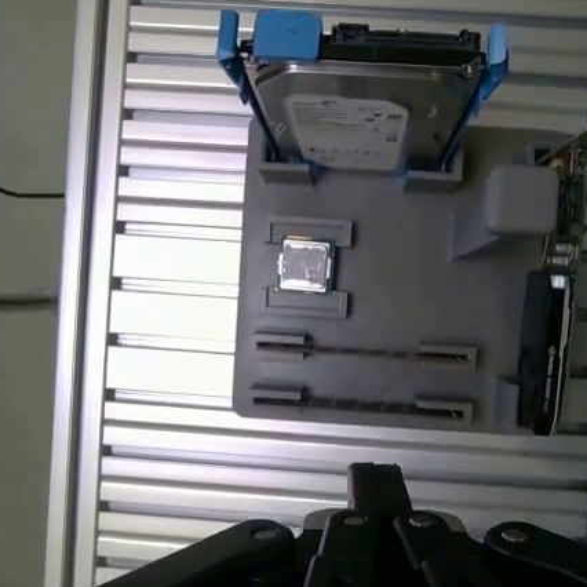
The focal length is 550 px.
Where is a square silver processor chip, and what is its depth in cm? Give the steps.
Position in the image: (306, 258)
Edge pixels: (278, 263), (332, 267)
Size in the image = sqrt((332 - 278)^2 + (267 - 263)^2) = 54 px
Real size: about 3.5 cm
Depth = focal length * real size / size in the image = 550 * 3.5 / 54 = 35.6 cm
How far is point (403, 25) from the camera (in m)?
0.372
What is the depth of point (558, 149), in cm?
28.7
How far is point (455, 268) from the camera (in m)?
0.366
